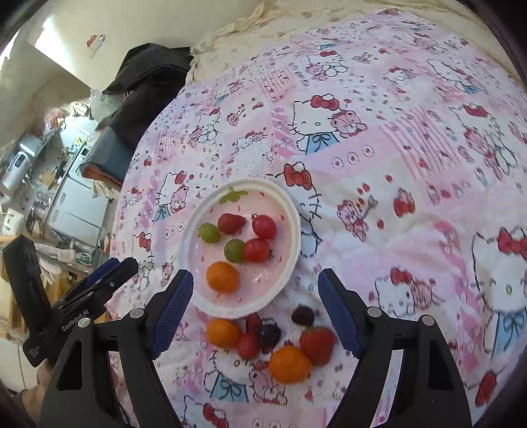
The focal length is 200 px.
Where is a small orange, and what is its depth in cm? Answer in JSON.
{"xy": [222, 275], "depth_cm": 24.5}
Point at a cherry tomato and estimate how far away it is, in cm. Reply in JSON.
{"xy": [264, 226], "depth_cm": 25.2}
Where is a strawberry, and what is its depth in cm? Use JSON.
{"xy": [317, 340], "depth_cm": 15.8}
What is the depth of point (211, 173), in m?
0.366
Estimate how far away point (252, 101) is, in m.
0.404
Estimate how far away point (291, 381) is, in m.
0.147
